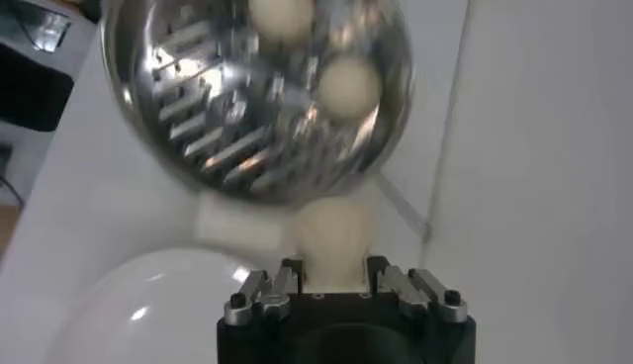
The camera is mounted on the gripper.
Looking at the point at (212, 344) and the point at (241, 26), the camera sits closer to the point at (241, 26).
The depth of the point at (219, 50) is thirty-six centimetres.
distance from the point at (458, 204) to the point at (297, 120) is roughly thirty-seven centimetres
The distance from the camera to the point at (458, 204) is sixty centimetres.
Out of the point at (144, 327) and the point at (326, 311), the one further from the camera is the point at (144, 327).
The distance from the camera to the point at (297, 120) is thirty-eight centimetres.
